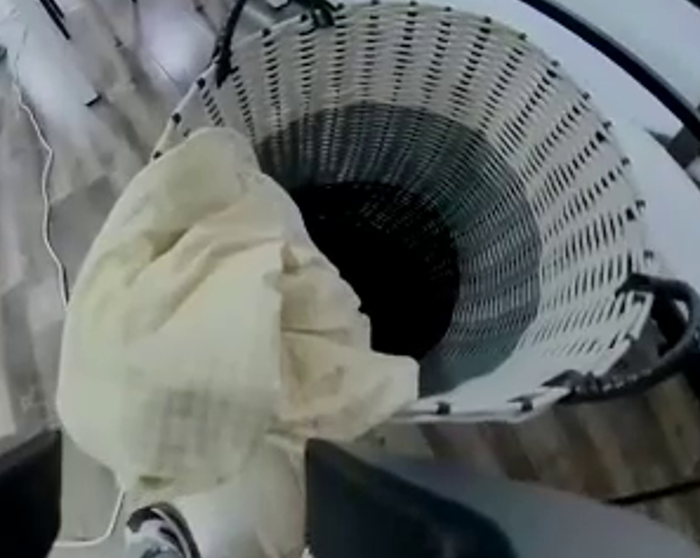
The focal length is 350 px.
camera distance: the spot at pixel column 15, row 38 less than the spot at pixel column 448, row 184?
no
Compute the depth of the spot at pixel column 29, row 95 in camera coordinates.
around 847 millimeters
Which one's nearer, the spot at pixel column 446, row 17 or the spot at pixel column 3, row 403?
the spot at pixel column 446, row 17
